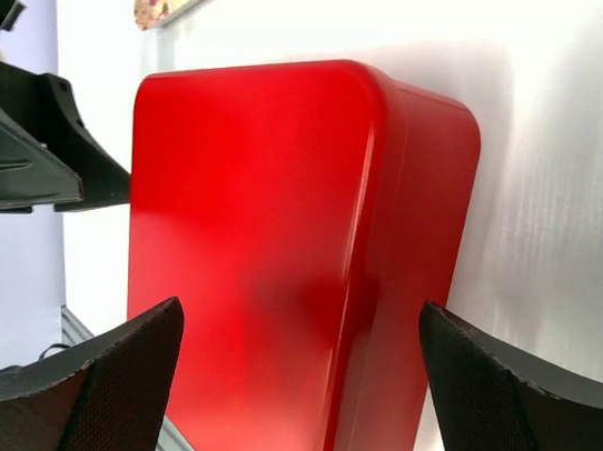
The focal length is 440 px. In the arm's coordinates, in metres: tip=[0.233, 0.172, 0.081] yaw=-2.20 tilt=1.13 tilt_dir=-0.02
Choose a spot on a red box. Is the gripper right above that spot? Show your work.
Red box: pixel (302, 189)
Where the gripper would land: (303, 312)
Error right in the picture ~ 0.001 m
Error up in the picture ~ 0.041 m
Picture right, in the arm's axes = (cos(yaw), sin(yaw)) = (cos(-2.20), sin(-2.20)) = (-0.589, -0.808)
Picture up, in the arm's axes = (-sin(yaw), cos(yaw)) = (0.808, -0.589)
Move = error right * picture right + error up * picture up = 0.001 * (-0.589, -0.808) + 0.041 * (0.808, -0.589) = (0.033, -0.025) m
Goal = tip + move = (0.233, 0.172) + (0.033, -0.025) = (0.266, 0.147) m
Length of the move = sqrt(0.033**2 + (-0.025)**2) = 0.041 m
Lined up (within 0.02 m)? 0.041 >= 0.02, so no
